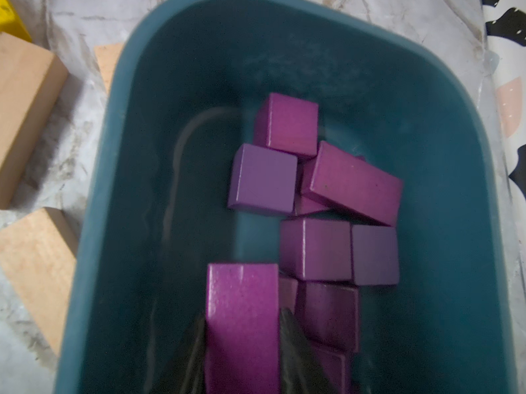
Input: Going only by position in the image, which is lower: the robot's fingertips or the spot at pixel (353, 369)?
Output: the spot at pixel (353, 369)
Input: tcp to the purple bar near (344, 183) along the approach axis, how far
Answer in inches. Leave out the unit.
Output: 2.0
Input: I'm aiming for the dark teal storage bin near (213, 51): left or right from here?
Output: left
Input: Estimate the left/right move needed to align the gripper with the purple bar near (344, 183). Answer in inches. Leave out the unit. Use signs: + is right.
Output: 2.2
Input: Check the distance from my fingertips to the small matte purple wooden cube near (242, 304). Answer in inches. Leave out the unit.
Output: 0.5
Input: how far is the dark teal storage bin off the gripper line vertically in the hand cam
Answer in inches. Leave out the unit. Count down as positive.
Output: -3.8
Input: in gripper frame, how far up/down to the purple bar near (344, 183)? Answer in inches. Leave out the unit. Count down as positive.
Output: -1.5
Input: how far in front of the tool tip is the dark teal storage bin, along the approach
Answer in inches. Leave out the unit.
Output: 2.0
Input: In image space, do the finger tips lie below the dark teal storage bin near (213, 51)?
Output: yes
